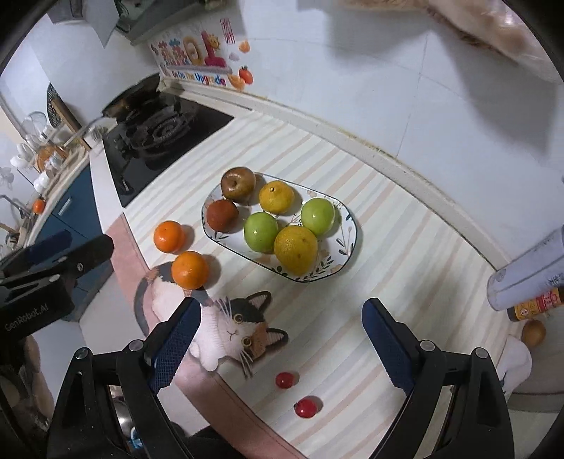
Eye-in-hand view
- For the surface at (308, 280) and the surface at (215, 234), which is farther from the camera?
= surface at (215, 234)
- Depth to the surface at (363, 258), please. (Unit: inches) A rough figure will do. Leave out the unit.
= 13
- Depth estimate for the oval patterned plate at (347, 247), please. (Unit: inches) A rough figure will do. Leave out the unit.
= 13
